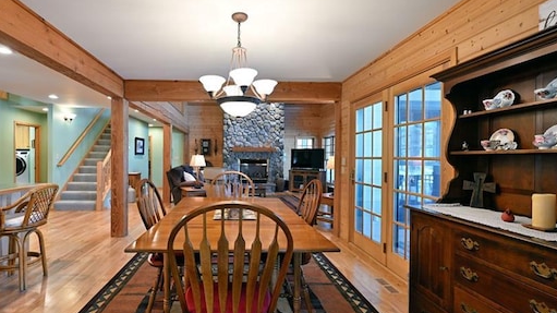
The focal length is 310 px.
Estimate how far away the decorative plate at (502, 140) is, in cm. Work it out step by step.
Opposite edges: (489, 139), (516, 139)
True size ≈ 15.5 cm
Size in pixels = 516 − 489 = 27 px
Distance = focal length × true size / size in pixels = 310 × 15.5 / 27 = 178.0 cm
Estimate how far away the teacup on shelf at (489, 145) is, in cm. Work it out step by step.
Opposite edges: (480, 143), (500, 143)
True size ≈ 11.5 cm
Size in pixels = 500 − 480 = 20 px
Distance = focal length × true size / size in pixels = 310 × 11.5 / 20 = 178.2 cm
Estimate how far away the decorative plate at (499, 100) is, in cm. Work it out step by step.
Opposite edges: (482, 105), (516, 95)
True size ≈ 19.7 cm
Size in pixels = √((516 − 482)² + (105 − 95)²) = 35 px
Distance = focal length × true size / size in pixels = 310 × 19.7 / 35 = 174.5 cm
